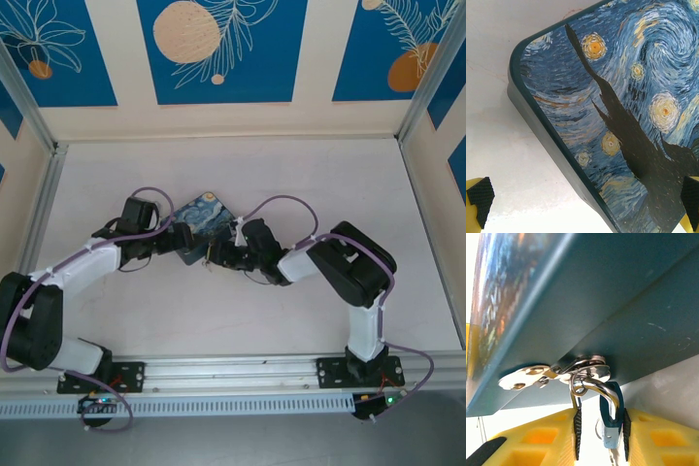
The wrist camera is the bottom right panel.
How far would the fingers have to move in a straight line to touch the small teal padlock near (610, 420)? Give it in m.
roughly 0.006 m
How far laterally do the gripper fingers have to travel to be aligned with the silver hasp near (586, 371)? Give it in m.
left: 0.007 m
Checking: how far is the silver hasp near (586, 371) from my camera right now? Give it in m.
roughly 0.075 m
